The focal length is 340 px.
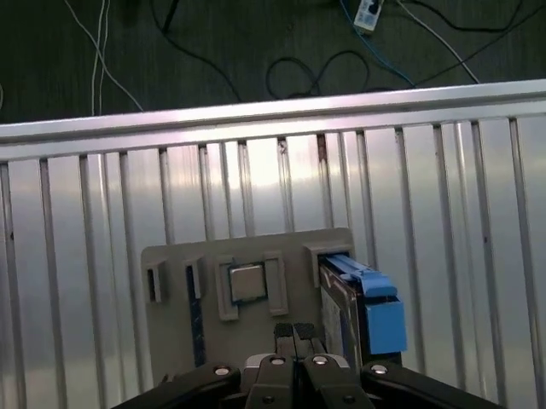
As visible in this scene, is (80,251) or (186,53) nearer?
(80,251)

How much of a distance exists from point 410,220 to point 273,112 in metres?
0.178

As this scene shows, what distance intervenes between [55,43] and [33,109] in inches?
9.71

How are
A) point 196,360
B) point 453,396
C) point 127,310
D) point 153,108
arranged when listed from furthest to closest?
point 153,108 > point 127,310 > point 196,360 > point 453,396

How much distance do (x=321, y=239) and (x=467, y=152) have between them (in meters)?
0.178

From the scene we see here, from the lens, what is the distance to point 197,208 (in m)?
0.339

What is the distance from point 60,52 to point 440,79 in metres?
1.360

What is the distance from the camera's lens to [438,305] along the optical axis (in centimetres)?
34.1

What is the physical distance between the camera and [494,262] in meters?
0.343

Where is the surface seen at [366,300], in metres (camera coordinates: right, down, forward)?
(0.051, 0.049, 0.181)

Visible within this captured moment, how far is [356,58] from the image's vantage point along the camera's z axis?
3.939 ft

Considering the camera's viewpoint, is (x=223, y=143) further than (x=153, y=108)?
No

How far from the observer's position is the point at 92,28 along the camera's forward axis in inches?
46.93

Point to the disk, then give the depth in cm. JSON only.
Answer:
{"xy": [363, 300], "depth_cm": 18.3}

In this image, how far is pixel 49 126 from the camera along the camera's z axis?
336 millimetres

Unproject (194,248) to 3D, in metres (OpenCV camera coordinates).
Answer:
(-0.075, 0.039, 0.330)

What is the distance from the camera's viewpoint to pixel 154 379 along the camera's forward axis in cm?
32.7

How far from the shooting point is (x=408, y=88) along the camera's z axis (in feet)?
3.950

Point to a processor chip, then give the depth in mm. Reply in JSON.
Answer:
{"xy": [248, 281], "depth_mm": 320}
